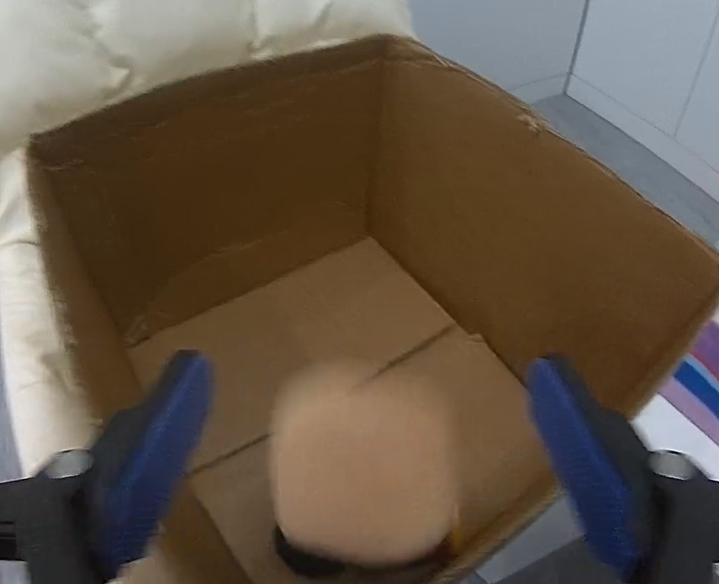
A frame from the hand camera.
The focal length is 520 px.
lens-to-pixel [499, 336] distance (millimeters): 417
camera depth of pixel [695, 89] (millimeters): 1143
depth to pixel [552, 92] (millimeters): 1540
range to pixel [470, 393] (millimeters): 410
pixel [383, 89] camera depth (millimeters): 388
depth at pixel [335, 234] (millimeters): 488
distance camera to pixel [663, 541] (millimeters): 59
